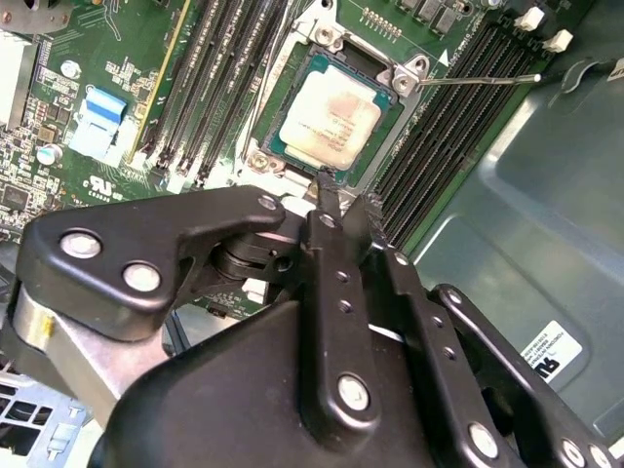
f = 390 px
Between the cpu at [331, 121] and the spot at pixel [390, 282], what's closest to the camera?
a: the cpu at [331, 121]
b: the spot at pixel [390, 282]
b
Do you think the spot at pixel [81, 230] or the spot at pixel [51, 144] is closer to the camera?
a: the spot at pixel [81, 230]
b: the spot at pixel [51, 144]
a
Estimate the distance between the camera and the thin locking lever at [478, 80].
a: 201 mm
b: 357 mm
a
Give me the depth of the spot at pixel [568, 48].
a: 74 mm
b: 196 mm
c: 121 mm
b
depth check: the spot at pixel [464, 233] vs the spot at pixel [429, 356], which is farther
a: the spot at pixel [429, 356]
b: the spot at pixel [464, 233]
b
